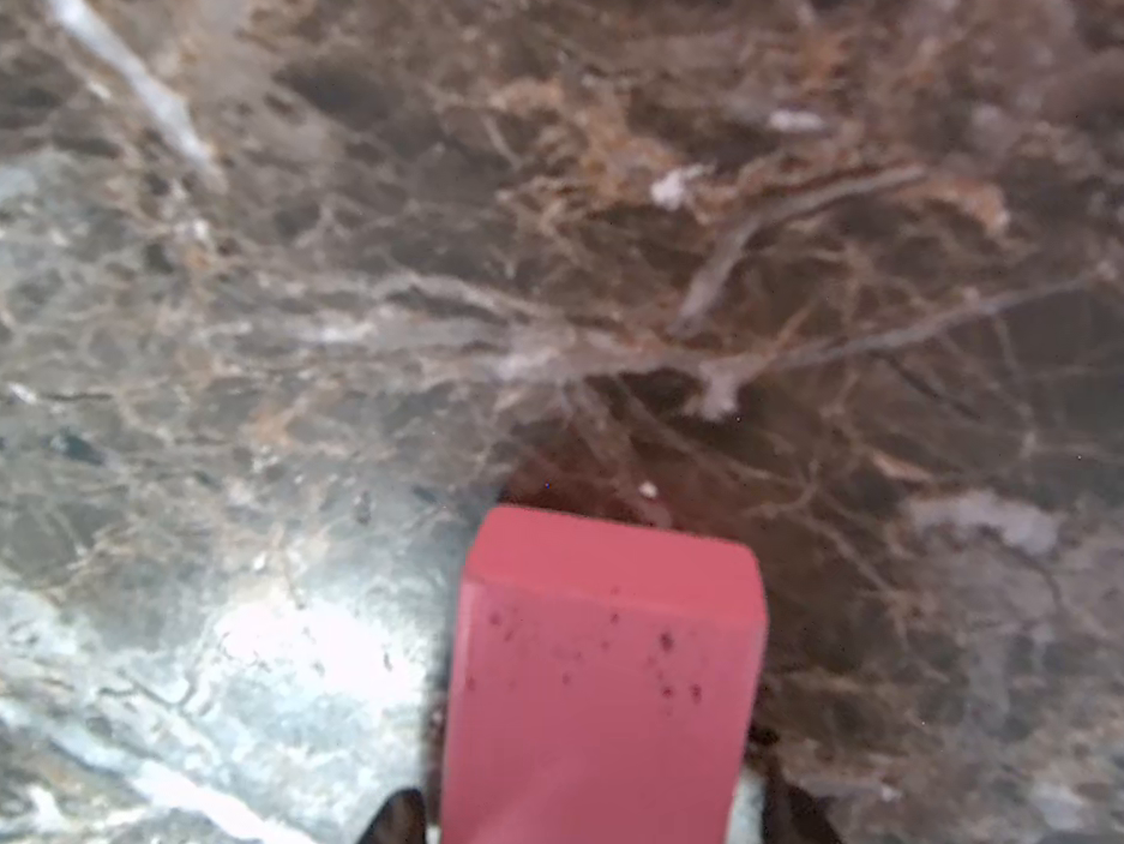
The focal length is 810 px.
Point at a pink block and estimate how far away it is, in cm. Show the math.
Location: (612, 622)
Edge pixels: (441, 783), (728, 810)
Size in pixels = √((728 − 441)² + (810 − 783)²) = 288 px
Physical size ≈ 2.8 cm
Depth = focal length × physical size / size in pixels = 810 × 2.8 / 288 = 7.9 cm
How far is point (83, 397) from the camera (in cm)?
8.8
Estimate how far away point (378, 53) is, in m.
0.076
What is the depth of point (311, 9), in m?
0.076
